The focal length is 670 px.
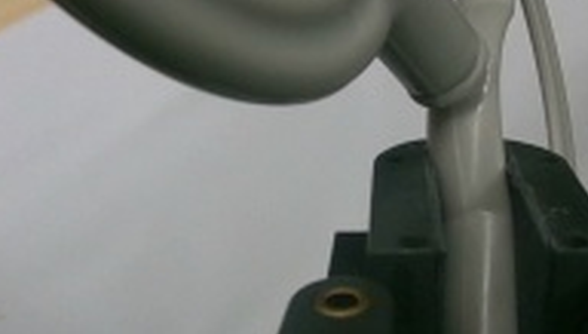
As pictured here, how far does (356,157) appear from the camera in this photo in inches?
14.94

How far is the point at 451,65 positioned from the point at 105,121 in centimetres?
33.2

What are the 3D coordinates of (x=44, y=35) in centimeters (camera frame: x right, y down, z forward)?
(-15.2, -8.2, 44.3)

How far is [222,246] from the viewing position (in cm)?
34.7

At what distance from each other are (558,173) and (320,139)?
0.974 ft

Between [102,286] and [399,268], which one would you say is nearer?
[399,268]

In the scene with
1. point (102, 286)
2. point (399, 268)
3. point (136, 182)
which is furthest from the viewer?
point (136, 182)

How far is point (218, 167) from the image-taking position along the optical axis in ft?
1.237

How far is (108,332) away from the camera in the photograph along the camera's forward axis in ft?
1.054

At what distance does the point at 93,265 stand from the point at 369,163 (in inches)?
5.93

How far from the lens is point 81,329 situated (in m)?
0.322

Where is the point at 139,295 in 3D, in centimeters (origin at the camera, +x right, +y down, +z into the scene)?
(-7.1, 6.0, 33.2)

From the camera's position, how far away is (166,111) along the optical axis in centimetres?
40.2

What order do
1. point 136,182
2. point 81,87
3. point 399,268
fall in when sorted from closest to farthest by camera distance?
point 399,268 → point 136,182 → point 81,87

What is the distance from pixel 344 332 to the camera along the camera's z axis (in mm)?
66

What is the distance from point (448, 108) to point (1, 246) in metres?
0.301

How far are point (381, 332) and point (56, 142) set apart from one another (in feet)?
1.157

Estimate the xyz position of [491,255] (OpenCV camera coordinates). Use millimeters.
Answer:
(27, 12, 88)

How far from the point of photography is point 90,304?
0.330 m

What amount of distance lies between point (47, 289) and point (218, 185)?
3.73 inches

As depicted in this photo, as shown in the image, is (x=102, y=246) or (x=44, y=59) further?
(x=44, y=59)

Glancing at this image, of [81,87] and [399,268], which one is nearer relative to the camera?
[399,268]

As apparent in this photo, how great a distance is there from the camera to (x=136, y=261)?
1.127 feet
